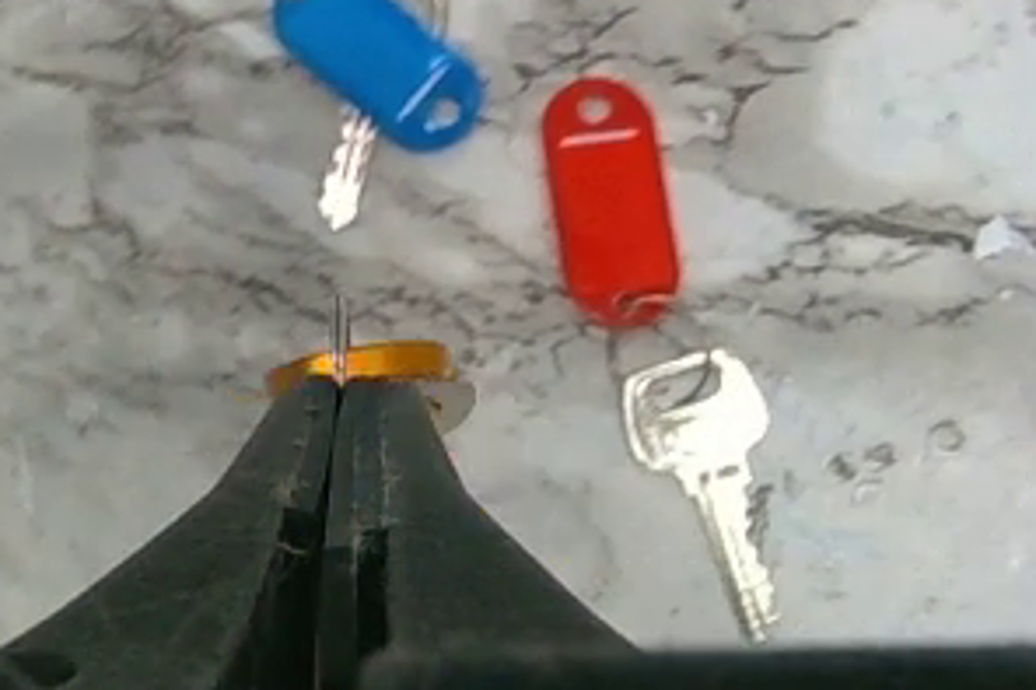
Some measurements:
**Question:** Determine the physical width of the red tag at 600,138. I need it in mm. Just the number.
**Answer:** 22

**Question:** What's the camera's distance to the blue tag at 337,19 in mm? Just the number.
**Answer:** 275

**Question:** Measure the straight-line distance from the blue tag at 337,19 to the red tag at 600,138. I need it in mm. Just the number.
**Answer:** 57

